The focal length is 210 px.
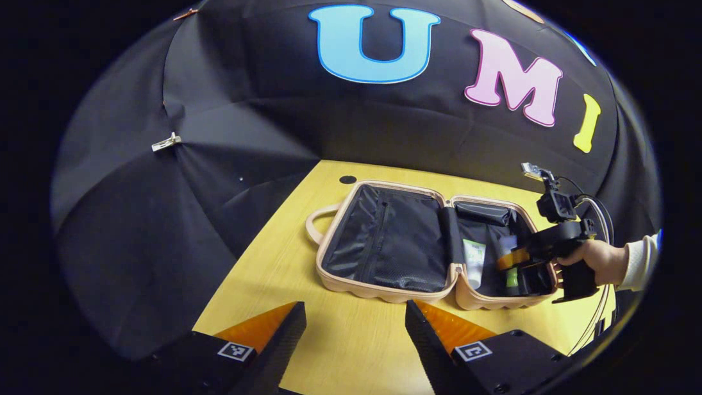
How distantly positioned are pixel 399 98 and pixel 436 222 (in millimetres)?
380

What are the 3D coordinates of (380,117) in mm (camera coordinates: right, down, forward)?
(84, -267, 552)

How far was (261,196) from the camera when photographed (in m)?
0.706

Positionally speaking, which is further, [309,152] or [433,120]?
[309,152]

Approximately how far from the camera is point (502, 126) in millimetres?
468

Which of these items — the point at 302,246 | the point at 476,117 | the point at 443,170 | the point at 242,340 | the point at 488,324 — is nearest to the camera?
the point at 242,340

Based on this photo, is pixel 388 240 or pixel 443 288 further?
pixel 388 240

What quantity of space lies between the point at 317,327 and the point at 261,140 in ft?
2.054

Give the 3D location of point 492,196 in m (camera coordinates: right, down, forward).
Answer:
(0.498, -0.014, 0.601)

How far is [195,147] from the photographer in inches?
17.87

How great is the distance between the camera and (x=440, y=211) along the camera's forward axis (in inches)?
17.25

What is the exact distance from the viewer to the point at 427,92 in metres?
0.456

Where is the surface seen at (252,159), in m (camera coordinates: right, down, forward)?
(-0.335, -0.149, 0.633)

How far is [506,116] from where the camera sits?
1.437 feet

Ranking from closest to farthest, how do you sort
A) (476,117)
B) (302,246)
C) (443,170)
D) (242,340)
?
(242,340)
(302,246)
(476,117)
(443,170)

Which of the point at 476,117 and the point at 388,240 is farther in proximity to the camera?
the point at 476,117

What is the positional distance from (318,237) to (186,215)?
442 millimetres

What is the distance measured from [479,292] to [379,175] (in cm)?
52.0

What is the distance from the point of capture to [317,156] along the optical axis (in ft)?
2.442

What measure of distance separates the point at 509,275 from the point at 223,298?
541mm

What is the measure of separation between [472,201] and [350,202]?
313 millimetres

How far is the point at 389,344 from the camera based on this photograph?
0.751 ft

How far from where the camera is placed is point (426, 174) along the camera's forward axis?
71.7cm
